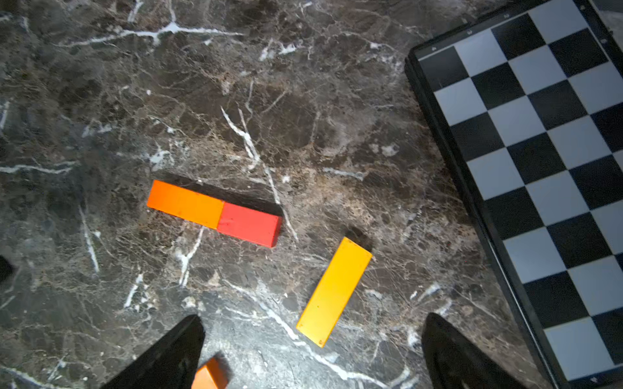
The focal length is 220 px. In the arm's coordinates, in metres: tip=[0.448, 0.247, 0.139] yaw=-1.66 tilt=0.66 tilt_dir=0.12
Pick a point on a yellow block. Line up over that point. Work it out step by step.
Yellow block: pixel (333, 290)
Going straight down, the gripper lands at: (328, 281)
Error right in the picture ≈ 0.005 m
Error up in the picture ≈ -0.008 m
Picture right, in the arm's axes = (cos(yaw), sin(yaw)) = (cos(-1.66), sin(-1.66)) = (-0.089, -0.996)
Picture up, in the arm's axes = (-sin(yaw), cos(yaw)) = (0.996, -0.089)
Move = error right × picture right + error up × picture up = 0.005 × (-0.089, -0.996) + (-0.008) × (0.996, -0.089) = (-0.008, -0.004) m
Target = tip + move = (0.448, 0.247) + (-0.008, -0.004) = (0.440, 0.243) m
Length of the move = √((-0.008)² + (-0.004)²) = 0.009 m
Lined up already (within 0.02 m)? 0.009 < 0.02, so yes
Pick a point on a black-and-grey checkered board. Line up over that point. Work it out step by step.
Black-and-grey checkered board: pixel (539, 135)
Going straight down, the gripper lands at: (328, 281)
Error right in the picture ≈ 0.172 m
Error up in the picture ≈ 0.114 m
Picture right, in the arm's axes = (cos(yaw), sin(yaw)) = (cos(-1.66), sin(-1.66)) = (-0.089, -0.996)
Picture up, in the arm's axes = (-sin(yaw), cos(yaw)) = (0.996, -0.089)
Move = error right × picture right + error up × picture up = 0.172 × (-0.089, -0.996) + 0.114 × (0.996, -0.089) = (0.098, -0.181) m
Target = tip + move = (0.448, 0.247) + (0.098, -0.181) = (0.546, 0.066) m
Length of the move = √(0.098² + (-0.181)²) = 0.206 m
Lined up already (within 0.02 m)? 0.206 ≥ 0.02, so no
